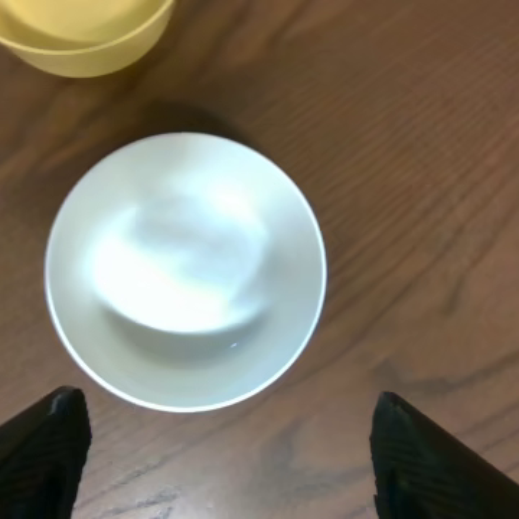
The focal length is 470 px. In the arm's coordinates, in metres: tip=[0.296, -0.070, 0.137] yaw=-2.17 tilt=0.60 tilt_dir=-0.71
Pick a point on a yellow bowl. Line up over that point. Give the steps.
Yellow bowl: pixel (65, 55)
Spot straight below the gripper: (203, 375)
Error right in the image: about -0.065 m
Error up in the image: about 0.141 m
Image right, in the arm's axes = (cos(yaw), sin(yaw)) = (cos(-2.17), sin(-2.17)) = (-0.564, -0.826)
Image up, in the arm's axes = (-sin(yaw), cos(yaw)) = (0.826, -0.564)
Move = error right * image right + error up * image up = -0.065 * (-0.564, -0.826) + 0.141 * (0.826, -0.564) = (0.153, -0.026) m
New position = tip + move = (0.296, -0.070) + (0.153, -0.026) = (0.449, -0.096) m
Distance to move = sqrt(0.153^2 + (-0.026)^2) = 0.155 m
Lined up already (within 0.02 m)? 0.155 >= 0.02, so no
